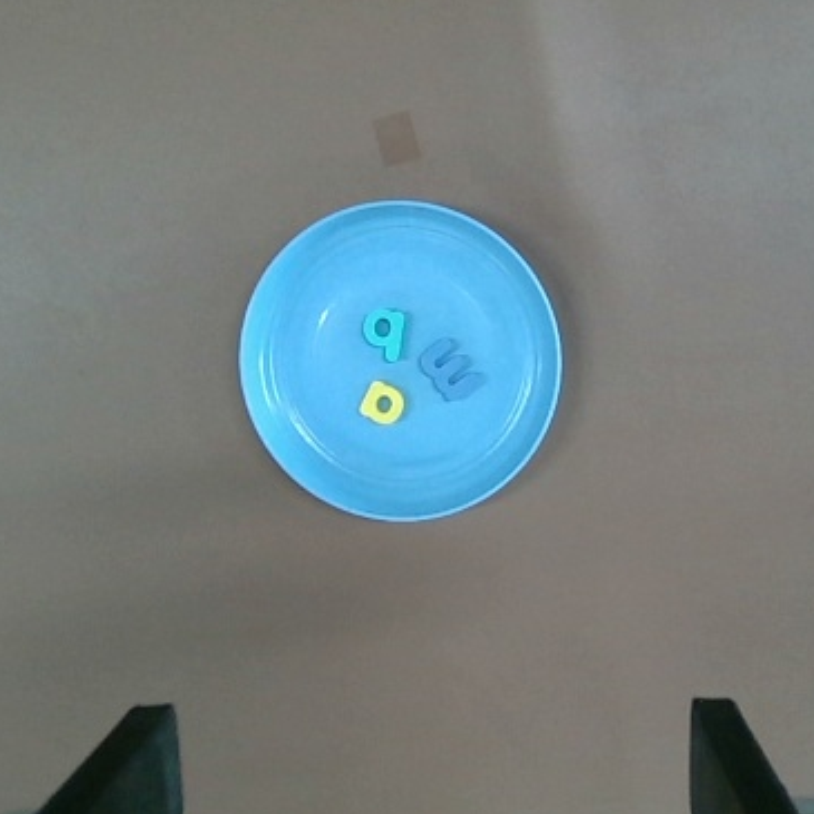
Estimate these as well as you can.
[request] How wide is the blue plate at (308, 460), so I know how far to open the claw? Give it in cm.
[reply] The breadth of the blue plate at (308, 460) is about 19.8 cm.
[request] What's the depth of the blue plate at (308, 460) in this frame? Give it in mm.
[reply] The blue plate at (308, 460) has a depth from the camera of 547 mm.
